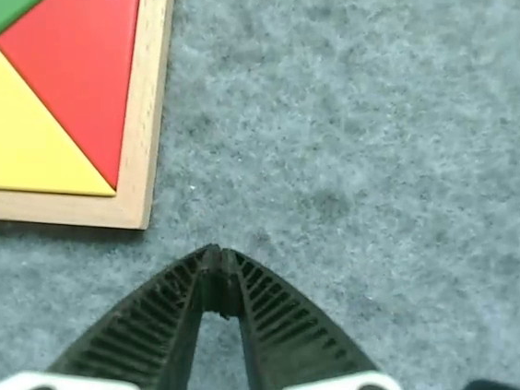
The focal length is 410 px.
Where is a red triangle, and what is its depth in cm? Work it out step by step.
Pixel: (70, 46)
Edges: (6, 57), (129, 71)
Span in pixels = sqrt((129 - 6)^2 + (71 - 57)^2) = 124 px
Physical span: about 4.3 cm
Depth = focal length * physical span / span in pixels = 410 * 4.3 / 124 = 14.2 cm
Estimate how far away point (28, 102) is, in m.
0.139
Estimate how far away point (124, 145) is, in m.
0.136
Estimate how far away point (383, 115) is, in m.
0.142
